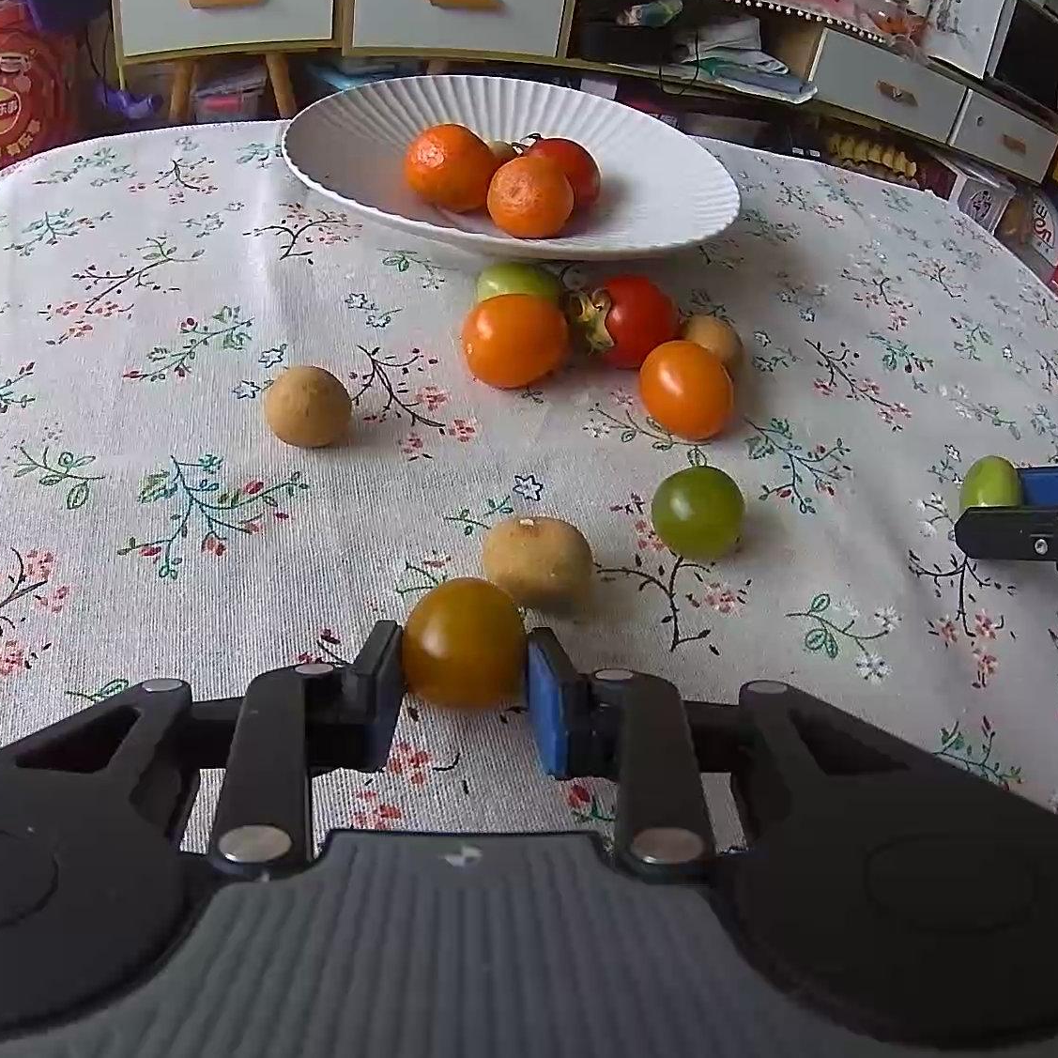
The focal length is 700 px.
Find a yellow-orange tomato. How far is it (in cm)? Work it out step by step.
Location: (512, 335)
Edges: (462, 350), (567, 329)
Size in pixels = sqrt((567 - 462)^2 + (350 - 329)^2) = 107 px
Actual size ≈ 3.6 cm
Distance = focal length * actual size / size in pixels = 700 * 3.6 / 107 = 23.6 cm
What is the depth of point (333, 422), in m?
0.205
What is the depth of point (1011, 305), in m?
0.365
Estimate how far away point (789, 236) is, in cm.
36.8
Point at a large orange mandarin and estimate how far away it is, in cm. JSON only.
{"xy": [449, 165], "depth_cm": 28.1}
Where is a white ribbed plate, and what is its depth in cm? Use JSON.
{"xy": [668, 195], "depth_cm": 30.1}
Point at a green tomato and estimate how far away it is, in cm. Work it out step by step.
Location: (699, 504)
Edges: (689, 557), (705, 466)
Size in pixels = sqrt((705 - 689)^2 + (557 - 466)^2) = 92 px
Actual size ≈ 2.6 cm
Distance = focal length * actual size / size in pixels = 700 * 2.6 / 92 = 19.8 cm
